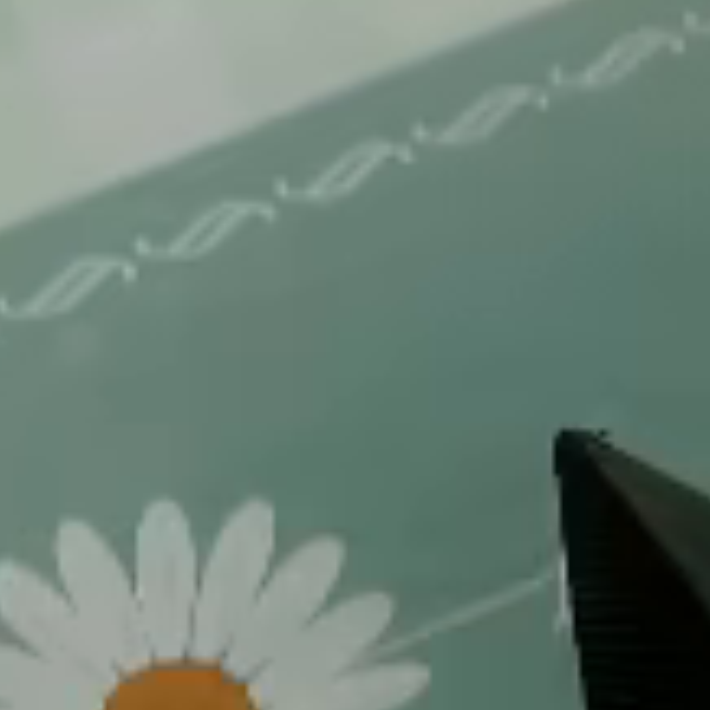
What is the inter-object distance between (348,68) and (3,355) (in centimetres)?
10.3

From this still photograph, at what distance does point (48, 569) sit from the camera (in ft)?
1.194

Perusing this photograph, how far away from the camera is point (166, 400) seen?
0.363 meters

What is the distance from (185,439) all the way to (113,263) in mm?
44

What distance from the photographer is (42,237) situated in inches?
13.90

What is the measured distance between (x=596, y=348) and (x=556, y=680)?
8.1cm

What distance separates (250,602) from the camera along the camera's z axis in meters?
0.373

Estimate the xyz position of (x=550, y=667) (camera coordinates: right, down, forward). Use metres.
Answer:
(0.047, 0.075, 0.386)

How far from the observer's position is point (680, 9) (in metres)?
0.370

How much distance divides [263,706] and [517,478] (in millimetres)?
81

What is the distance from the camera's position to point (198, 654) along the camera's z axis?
0.373m

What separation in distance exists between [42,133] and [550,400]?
5.31 inches

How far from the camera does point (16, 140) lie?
13.74 inches

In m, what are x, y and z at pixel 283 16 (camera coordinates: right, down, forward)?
(-0.016, -0.078, 0.355)

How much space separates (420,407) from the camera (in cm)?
37.2

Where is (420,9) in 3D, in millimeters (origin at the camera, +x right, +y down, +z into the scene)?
(15, -80, 360)

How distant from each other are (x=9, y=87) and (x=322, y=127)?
0.236 ft

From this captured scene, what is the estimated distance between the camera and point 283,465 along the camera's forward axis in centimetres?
36.9
